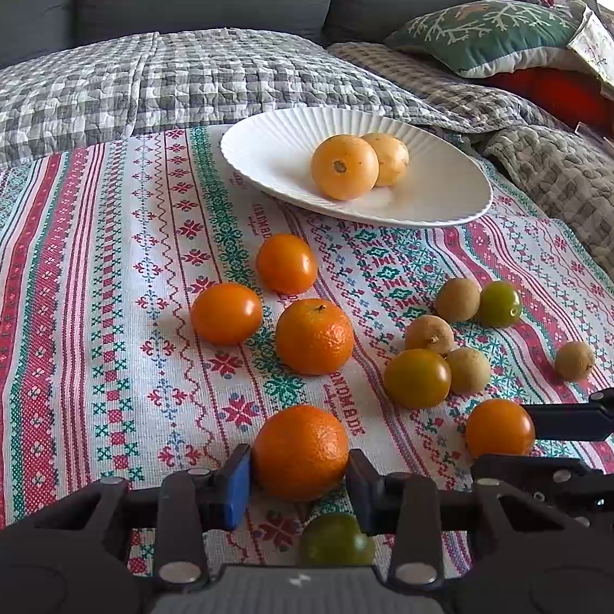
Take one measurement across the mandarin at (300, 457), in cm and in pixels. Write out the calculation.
Physical size ~ 3.6 cm
Opposite edges: (298, 404), (303, 503)
Size in pixels = sqrt((303 - 298)**2 + (503 - 404)**2) = 99 px
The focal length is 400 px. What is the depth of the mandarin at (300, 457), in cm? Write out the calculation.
Distance from the camera = focal length * physical size / size in pixels = 400 * 3.6 / 99 = 14.5 cm
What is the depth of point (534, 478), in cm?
12.8
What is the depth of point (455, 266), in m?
0.260
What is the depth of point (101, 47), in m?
0.504
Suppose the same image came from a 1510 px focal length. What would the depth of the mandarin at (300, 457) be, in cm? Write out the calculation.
Distance from the camera = focal length * physical size / size in pixels = 1510 * 3.6 / 99 = 54.9 cm
